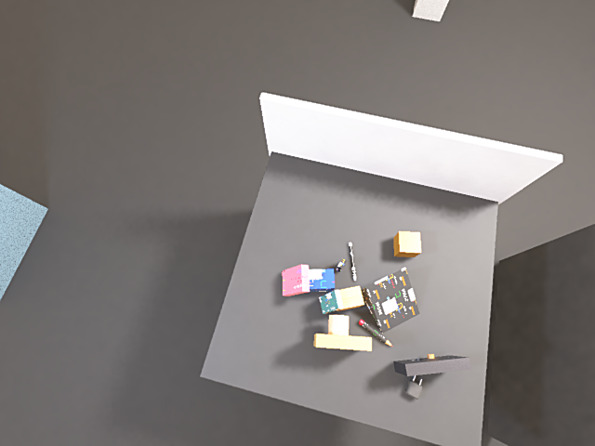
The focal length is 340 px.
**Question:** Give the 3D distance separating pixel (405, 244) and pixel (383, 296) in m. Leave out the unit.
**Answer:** 0.17

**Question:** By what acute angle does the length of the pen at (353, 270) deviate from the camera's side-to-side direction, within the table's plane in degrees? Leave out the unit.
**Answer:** 85

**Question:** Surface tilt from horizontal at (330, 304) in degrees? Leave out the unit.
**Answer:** 71

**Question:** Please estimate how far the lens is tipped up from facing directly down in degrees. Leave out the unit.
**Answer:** 19

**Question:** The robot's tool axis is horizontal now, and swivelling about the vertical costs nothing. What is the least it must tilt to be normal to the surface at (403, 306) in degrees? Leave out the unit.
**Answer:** 54

